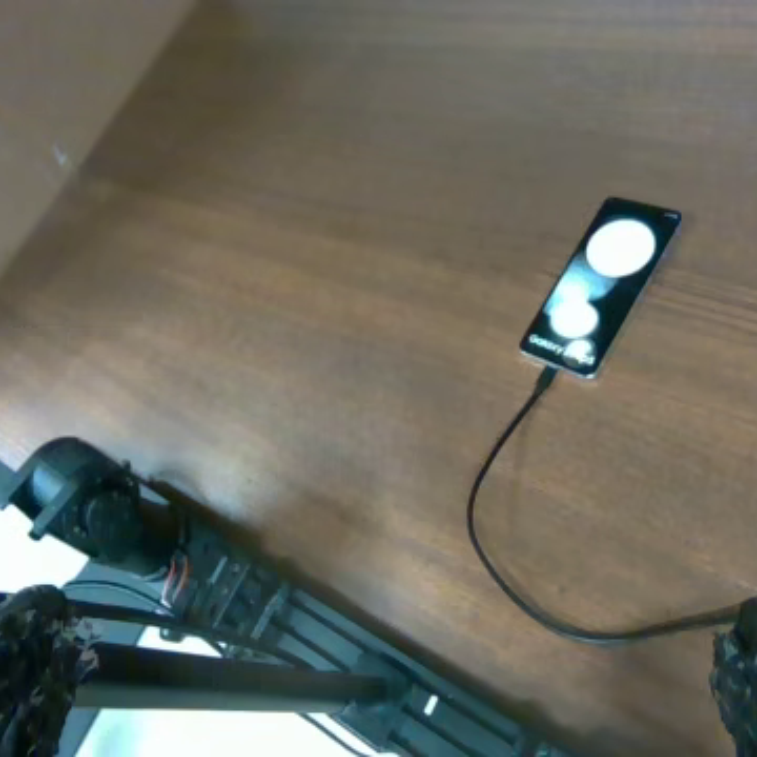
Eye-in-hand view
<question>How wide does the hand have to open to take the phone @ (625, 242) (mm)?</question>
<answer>67 millimetres.</answer>
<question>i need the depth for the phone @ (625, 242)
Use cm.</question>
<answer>58.5 centimetres.</answer>
